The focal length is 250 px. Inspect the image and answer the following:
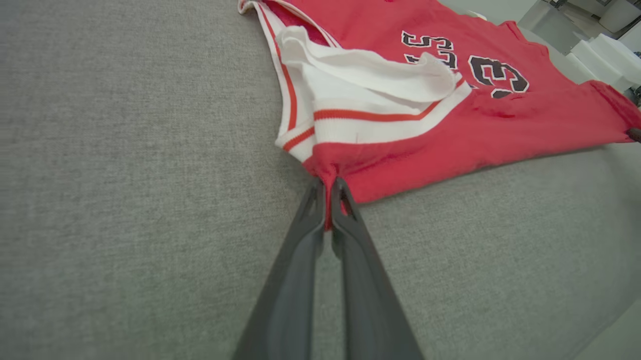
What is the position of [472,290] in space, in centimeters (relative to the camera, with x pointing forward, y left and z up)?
(14.0, -9.0, -7.0)

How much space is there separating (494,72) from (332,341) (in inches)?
11.56

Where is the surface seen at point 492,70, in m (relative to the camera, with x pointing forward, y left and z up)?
(0.253, -0.183, 0.108)

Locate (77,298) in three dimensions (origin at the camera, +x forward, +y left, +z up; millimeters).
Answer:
(88, 92, -48)

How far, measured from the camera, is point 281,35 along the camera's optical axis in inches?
6.39

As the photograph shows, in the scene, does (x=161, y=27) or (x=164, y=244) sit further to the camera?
(x=161, y=27)

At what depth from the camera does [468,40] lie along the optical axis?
11.13 inches

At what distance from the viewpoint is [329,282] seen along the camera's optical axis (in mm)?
117

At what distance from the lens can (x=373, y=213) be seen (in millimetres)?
139

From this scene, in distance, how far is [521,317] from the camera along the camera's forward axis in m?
0.145

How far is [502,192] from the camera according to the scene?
0.178 m

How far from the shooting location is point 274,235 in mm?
118

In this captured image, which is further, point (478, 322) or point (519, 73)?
point (519, 73)

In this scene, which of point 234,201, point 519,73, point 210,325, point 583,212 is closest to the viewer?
point 210,325

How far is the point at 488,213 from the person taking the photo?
0.544 feet

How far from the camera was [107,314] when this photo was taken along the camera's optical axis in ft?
0.290

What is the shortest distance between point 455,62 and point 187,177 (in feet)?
0.851

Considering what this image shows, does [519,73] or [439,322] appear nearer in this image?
[439,322]

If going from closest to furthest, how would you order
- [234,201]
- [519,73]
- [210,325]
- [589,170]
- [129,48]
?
[210,325] → [234,201] → [129,48] → [589,170] → [519,73]

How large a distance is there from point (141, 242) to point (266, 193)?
0.058 metres

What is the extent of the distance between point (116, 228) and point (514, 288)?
223 mm

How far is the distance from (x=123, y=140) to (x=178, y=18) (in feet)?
0.355
